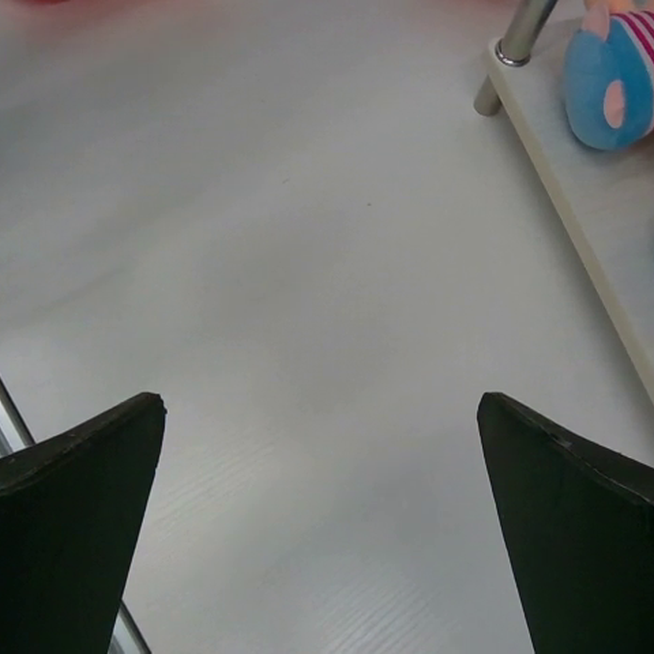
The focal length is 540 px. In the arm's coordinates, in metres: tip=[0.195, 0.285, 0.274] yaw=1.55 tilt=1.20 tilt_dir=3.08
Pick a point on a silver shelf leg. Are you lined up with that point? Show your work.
Silver shelf leg: at (514, 48)
Going straight down, the gripper lands at: (292, 471)
Error right in the picture ≈ 0.168 m
Error up in the picture ≈ 0.325 m
Picture right, in the arm's axes = (cos(yaw), sin(yaw)) = (cos(1.55), sin(1.55)) = (0.021, 1.000)
Picture up, in the arm's axes = (-sin(yaw), cos(yaw)) = (-1.000, 0.021)
Move = error right × picture right + error up × picture up = 0.168 × (0.021, 1.000) + 0.325 × (-1.000, 0.021) = (-0.321, 0.175) m
Goal = tip + move = (0.195, 0.285) + (-0.321, 0.175) = (-0.126, 0.460) m
Distance to move = √((-0.321)² + 0.175²) = 0.366 m
Lined up (within 0.02 m)? 0.366 ≥ 0.02, so no
